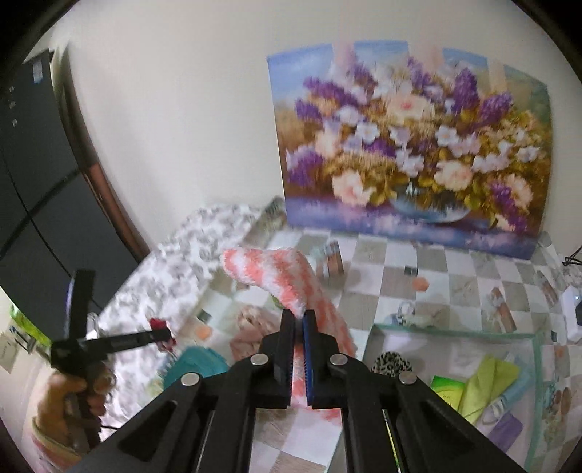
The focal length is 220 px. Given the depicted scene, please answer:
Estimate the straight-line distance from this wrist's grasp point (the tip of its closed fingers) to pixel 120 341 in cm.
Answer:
19.0

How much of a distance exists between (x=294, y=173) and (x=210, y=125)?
0.317 meters

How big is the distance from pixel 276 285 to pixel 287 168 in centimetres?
38.3

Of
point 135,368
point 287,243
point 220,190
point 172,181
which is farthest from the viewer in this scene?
point 172,181

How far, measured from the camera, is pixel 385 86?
0.282 meters

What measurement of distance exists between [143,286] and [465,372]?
26.85 inches

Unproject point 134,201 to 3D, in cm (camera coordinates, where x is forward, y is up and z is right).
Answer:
(97.7, 30.4, -88.7)

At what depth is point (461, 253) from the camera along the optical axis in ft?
1.171

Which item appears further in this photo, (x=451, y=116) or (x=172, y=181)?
(x=172, y=181)

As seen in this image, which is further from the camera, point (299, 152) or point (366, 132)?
point (299, 152)

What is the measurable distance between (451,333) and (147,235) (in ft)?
4.861

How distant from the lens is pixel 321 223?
485mm

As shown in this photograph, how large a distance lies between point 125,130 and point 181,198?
44.5 cm

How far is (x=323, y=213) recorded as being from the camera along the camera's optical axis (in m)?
0.471

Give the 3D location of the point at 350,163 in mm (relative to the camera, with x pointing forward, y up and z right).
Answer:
(391, 176, 105)

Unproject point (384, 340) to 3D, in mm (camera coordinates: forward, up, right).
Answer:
(282, -118, 126)

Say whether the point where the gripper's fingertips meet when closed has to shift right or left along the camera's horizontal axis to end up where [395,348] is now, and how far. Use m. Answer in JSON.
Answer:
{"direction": "right", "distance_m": 0.138}

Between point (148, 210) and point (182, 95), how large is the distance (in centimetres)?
69.2

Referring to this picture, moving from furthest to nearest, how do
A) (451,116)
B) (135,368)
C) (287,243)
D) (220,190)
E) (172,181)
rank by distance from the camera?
(172,181)
(220,190)
(287,243)
(135,368)
(451,116)

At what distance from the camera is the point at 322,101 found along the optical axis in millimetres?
344

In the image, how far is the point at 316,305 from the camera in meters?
0.135

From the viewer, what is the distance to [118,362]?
0.318 meters

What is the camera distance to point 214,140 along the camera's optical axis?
554 mm

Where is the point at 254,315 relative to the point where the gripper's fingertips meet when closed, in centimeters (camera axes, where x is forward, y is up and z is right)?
(21.1, -5.6, -6.4)

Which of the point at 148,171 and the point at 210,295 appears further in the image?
the point at 148,171

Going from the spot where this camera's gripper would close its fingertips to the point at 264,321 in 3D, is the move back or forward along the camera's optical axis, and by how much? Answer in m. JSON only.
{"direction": "forward", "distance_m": 0.198}

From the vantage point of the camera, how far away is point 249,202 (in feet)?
2.149
